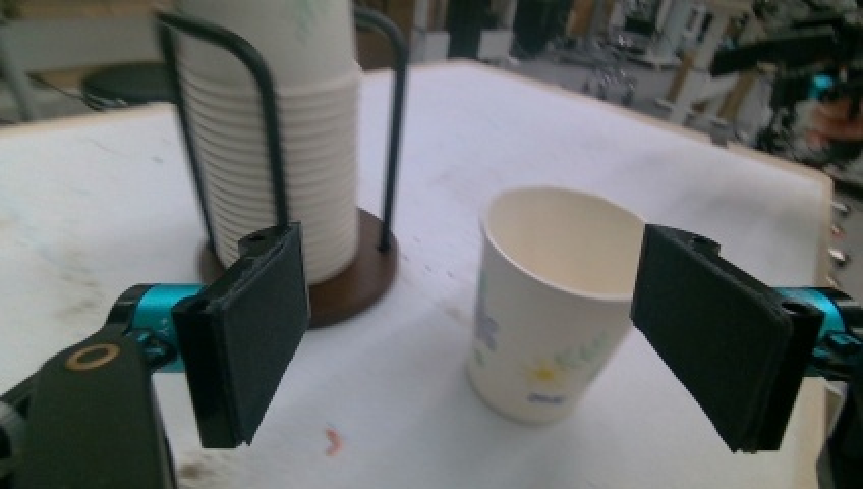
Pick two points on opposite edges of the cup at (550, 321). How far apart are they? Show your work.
Physical span ≈ 9.9 cm
Endpoints: (538, 422), (567, 189)
Span in pixels = √((567 - 538)² + (422 - 189)²) = 235 px
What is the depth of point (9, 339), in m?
0.188
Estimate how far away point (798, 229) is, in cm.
38.2
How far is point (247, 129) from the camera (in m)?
0.172
